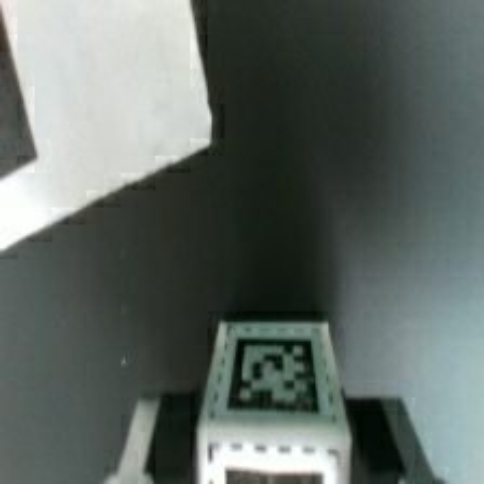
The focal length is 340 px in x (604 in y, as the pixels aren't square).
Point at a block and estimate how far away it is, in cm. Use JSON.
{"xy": [273, 409], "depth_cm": 6.9}
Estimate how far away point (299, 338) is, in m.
0.088
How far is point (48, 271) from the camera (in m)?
0.103
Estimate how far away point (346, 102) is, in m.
0.087
